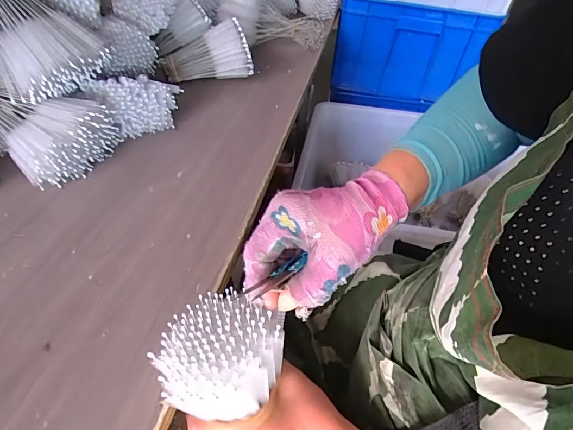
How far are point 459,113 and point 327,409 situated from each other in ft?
0.869

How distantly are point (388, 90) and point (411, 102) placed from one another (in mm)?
74

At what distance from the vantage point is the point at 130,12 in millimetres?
495

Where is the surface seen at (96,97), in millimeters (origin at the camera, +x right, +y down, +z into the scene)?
(-229, -142, 451)

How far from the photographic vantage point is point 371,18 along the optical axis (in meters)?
0.864

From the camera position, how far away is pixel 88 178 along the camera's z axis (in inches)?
17.15

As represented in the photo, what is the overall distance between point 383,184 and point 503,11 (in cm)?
81.0

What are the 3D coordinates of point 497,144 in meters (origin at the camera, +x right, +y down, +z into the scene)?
(0.184, -0.061, 0.306)

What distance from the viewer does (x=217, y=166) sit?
0.459m

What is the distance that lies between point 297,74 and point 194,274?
46.3 centimetres

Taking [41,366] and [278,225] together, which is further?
[41,366]

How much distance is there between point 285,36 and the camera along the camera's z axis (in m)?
0.694

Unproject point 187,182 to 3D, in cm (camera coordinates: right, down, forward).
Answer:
(-11.6, -3.9, 43.5)

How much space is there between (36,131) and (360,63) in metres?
0.799

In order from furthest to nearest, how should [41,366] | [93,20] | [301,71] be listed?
1. [301,71]
2. [93,20]
3. [41,366]

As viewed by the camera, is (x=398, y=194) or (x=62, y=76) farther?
(x=62, y=76)

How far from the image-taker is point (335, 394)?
1.255 ft

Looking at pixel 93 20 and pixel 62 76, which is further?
pixel 93 20

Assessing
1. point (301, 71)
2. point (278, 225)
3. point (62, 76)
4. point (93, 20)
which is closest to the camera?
point (278, 225)

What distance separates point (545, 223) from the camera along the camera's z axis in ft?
0.599

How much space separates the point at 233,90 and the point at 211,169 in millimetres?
200

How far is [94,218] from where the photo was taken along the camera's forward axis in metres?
0.387

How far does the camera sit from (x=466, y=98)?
0.310 meters
